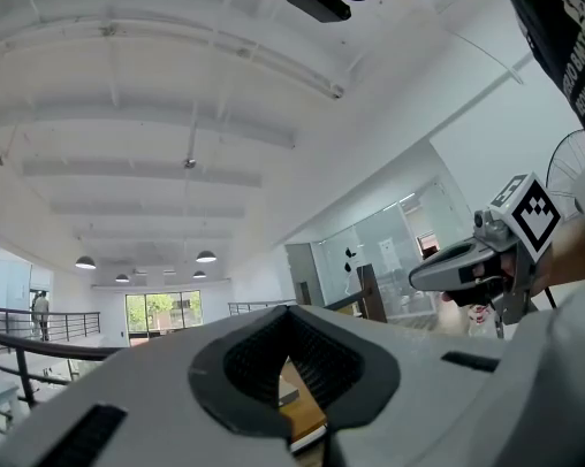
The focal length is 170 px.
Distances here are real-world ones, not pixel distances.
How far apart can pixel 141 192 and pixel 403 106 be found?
5.17m

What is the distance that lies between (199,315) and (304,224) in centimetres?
632.9

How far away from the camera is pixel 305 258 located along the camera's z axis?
5.01 metres

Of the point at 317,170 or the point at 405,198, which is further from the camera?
the point at 405,198

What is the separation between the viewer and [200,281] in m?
6.52

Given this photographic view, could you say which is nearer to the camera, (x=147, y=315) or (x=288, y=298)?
(x=288, y=298)

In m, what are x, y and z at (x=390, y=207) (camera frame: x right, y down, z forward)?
(2.218, -0.559, 3.622)

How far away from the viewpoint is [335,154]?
2.25 m

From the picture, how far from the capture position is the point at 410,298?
3.30 meters

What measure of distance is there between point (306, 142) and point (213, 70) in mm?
1779

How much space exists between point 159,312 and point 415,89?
30.153ft

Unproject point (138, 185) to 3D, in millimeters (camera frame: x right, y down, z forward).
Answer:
(-3472, -1037, 3039)

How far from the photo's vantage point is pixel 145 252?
18.152 ft

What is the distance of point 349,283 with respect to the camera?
4621 millimetres

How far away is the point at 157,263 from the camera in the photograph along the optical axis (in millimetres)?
5655

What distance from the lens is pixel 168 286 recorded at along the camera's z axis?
5.79 m

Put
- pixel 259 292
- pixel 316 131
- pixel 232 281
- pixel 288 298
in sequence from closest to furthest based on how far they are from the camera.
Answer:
1. pixel 316 131
2. pixel 288 298
3. pixel 259 292
4. pixel 232 281

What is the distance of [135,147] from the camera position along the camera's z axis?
2198mm

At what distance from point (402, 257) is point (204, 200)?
5.03 meters

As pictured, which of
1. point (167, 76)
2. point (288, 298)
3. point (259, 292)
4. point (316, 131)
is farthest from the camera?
point (259, 292)

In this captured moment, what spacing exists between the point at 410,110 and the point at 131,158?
4.37 meters

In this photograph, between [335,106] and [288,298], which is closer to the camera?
[335,106]

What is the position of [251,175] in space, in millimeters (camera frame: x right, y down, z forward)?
(-952, -1359, 3858)
